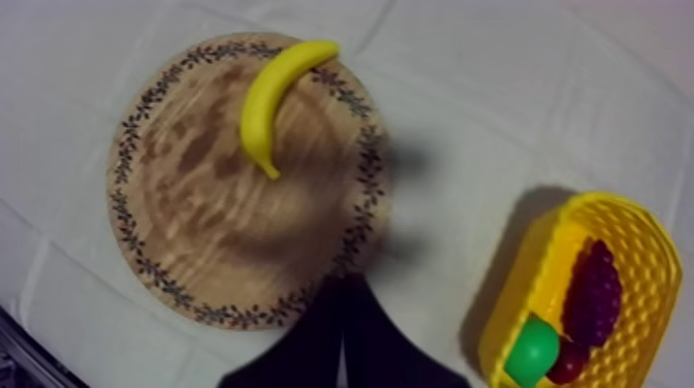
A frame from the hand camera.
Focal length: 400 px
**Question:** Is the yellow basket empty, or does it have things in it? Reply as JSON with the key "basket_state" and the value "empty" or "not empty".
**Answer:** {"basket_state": "not empty"}

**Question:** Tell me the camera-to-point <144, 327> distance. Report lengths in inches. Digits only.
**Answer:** 14.7

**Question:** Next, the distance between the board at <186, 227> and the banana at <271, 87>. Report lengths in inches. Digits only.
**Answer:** 6.5

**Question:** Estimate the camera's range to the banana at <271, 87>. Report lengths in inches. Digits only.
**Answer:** 14.4

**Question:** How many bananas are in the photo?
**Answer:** Just one

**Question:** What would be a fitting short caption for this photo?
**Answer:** Banana on a round, leaf-bordered wooden board

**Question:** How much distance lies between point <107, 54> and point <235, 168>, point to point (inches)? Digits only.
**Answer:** 9.4

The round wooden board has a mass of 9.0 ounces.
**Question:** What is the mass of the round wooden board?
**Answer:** The round wooden board has a mass of 9.0 ounces.

